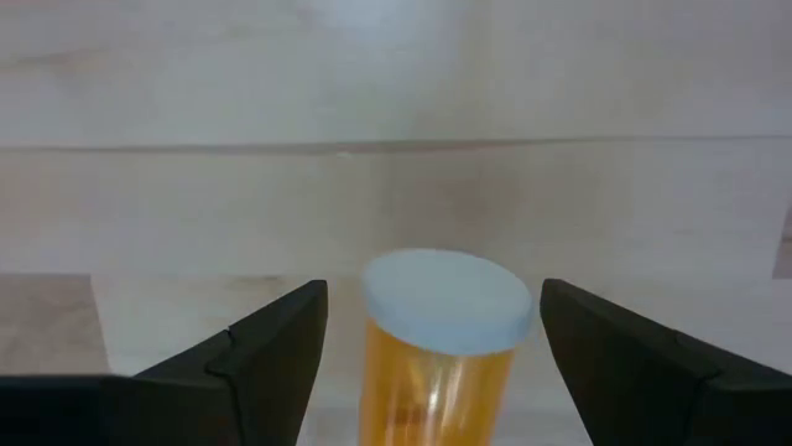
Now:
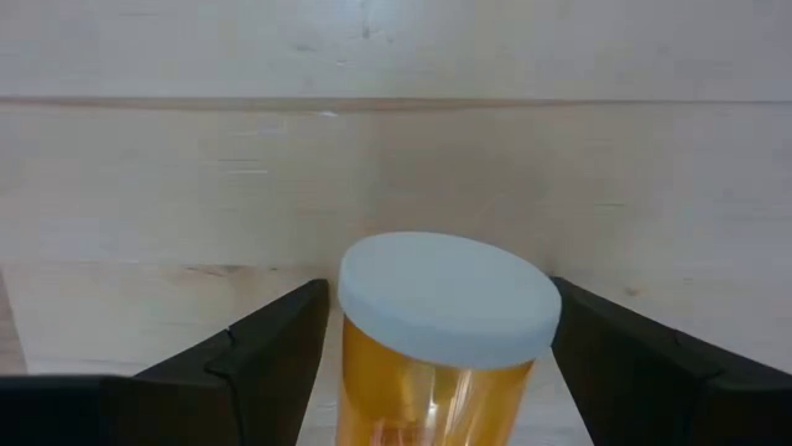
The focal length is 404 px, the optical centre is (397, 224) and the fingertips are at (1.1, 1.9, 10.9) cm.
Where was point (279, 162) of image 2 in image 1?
[312, 198]
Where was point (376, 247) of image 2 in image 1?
[391, 260]
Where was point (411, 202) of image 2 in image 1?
[419, 226]
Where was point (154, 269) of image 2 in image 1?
[213, 278]
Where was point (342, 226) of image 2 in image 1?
[364, 244]
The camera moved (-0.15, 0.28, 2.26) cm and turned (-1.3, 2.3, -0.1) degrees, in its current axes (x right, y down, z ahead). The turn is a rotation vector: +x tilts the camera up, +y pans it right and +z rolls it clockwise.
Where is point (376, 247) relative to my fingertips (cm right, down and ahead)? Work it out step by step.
Match in image 1: (391, 260)
Lens distortion: small
Corrected for the turn = (391, 260) rotated by (1.3, -2.3, 0.1) degrees = (375, 251)
Parallax in y = 251 - 247 = 4 px, too small to triangulate
Depth by eye ~ 9.7 cm
Right of the camera = (x - centre x) * depth / focal length = (376 - 397) * 9.7 / 404 = -0.5 cm
Down from the camera = (y - centre y) * depth / focal length = (247 - 224) * 9.7 / 404 = 0.6 cm
From the fingertips = (right, down, depth) - fingertips = (-0.5, 0.6, 9.7) - (1.1, 1.9, 10.9) = (-1.6, -1.3, -1.2) cm
Between the fingers? maybe
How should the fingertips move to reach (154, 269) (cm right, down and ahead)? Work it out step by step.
Match in image 1: (213, 278)
Lens distortion: small
Corrected for the turn = (213, 278) rotated by (1.3, -2.3, 0.1) degrees = (194, 269)
Parallax in x = 194 - 154 = 40 px
Pixels from centre = 194 - 397 = -203 px
Depth = (focal length * move right - pixels from centre * move ahead) / parallax = (404 * (-0.15) - (-203) * 2.26) / 40 = (-60.6 - (-458.78)) / 40 = 398.18 / 40 = 10.0 cm
Right of the camera = (x - centre x) * depth / focal length = (154 - 397) * 10.0 / 404 = -6.0 cm
Down from the camera = (y - centre y) * depth / focal length = (269 - 224) * 10.0 / 404 = 1.1 cm
From the fingertips = (right, down, depth) - fingertips = (-6.0, 1.1, 10.0) - (1.1, 1.9, 10.9) = (-7.1, -0.8, -0.9) cm
Between the fingers? no
